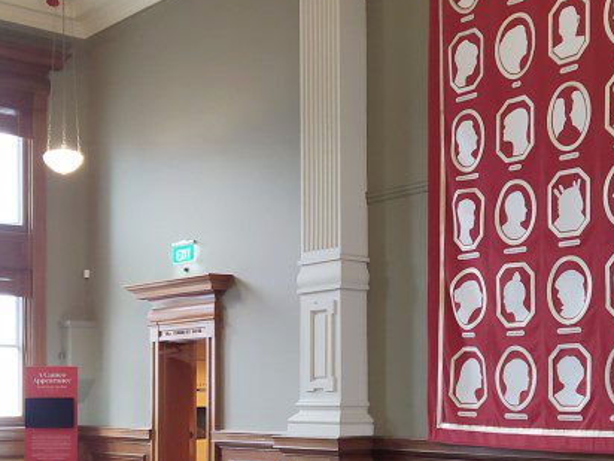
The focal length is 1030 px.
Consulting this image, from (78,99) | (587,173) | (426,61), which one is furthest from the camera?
(78,99)

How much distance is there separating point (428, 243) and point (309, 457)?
1722mm

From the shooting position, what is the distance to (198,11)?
9319 millimetres

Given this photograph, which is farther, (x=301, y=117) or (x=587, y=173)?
(x=301, y=117)

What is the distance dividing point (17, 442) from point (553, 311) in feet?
18.9

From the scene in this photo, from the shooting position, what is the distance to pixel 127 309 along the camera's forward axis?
9822 millimetres

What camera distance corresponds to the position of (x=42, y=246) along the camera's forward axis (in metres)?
10.3

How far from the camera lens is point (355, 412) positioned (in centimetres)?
708

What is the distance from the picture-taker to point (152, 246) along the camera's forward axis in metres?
9.59

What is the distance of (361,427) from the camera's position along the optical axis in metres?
7.06

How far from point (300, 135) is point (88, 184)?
353 cm

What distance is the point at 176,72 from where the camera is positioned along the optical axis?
949cm

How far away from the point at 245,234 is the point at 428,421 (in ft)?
8.21

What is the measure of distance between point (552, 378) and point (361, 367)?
1650mm

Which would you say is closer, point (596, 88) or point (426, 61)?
point (596, 88)

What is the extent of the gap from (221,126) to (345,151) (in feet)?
6.07

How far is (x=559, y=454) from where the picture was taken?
232 inches

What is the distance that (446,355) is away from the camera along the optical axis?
21.8 ft

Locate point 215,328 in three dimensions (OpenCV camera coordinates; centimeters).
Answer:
(-76, 83, 856)

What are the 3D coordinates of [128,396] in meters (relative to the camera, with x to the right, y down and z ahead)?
(-1.69, 1.57, 9.65)

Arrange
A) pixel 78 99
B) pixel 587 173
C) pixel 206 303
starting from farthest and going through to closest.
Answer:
pixel 78 99
pixel 206 303
pixel 587 173

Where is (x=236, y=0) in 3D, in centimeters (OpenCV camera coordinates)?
(-59, -188, 889)

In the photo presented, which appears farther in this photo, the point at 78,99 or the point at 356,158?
the point at 78,99
